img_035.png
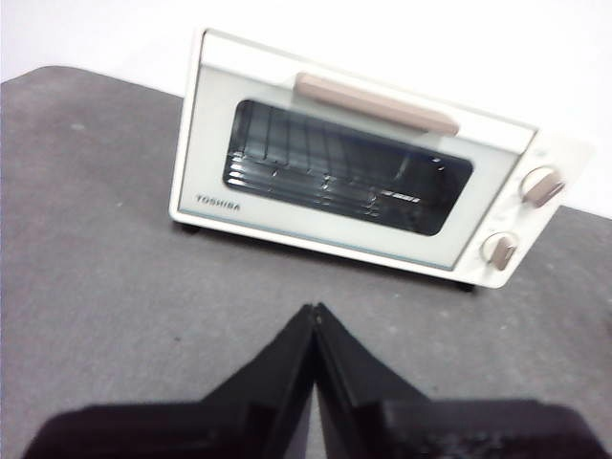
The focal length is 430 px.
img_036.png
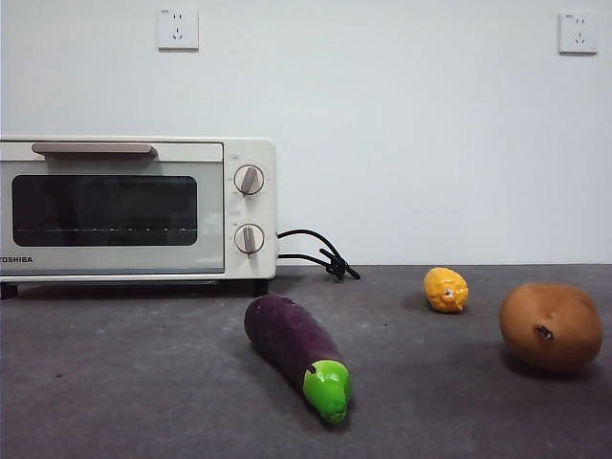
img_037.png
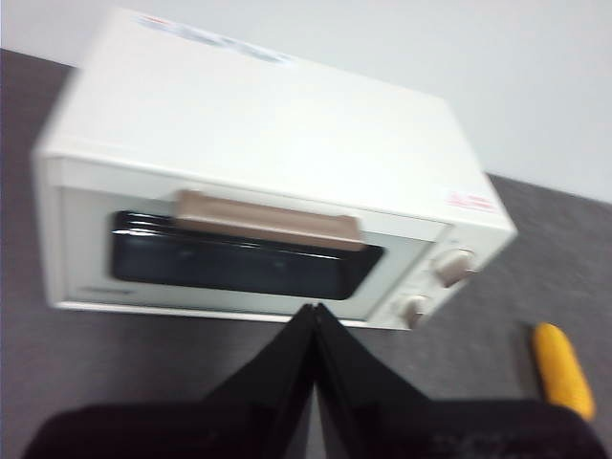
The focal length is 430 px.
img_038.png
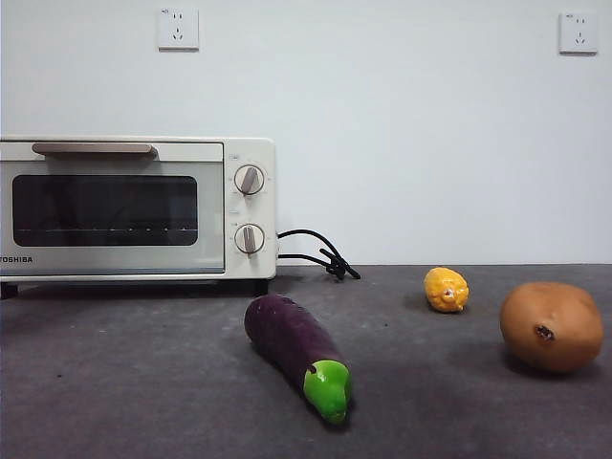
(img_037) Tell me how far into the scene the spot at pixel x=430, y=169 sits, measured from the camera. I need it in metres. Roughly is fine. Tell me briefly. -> Maybe 0.40 metres.
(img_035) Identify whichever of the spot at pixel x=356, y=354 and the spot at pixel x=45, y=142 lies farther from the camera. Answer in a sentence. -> My answer is the spot at pixel x=45, y=142.
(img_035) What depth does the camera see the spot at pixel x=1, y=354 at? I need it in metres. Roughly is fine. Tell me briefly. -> Looks like 0.29 metres.
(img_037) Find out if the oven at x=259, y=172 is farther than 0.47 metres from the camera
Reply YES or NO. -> NO.
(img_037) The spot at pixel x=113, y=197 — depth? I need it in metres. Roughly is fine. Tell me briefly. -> About 0.30 metres from the camera.
